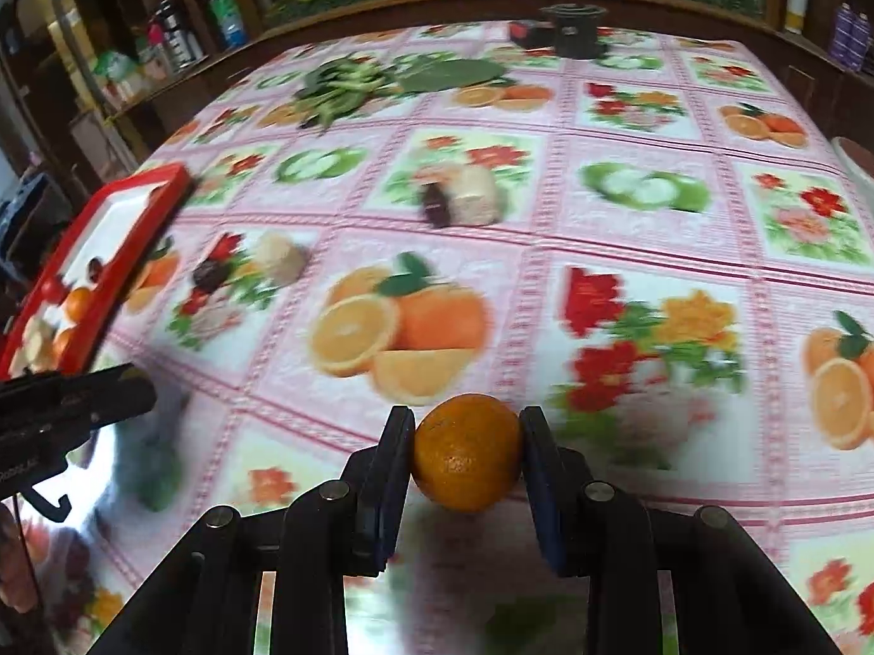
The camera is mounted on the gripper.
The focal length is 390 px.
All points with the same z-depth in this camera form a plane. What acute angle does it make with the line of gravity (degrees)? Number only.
56
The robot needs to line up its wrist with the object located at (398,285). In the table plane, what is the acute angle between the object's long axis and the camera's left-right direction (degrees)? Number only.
7
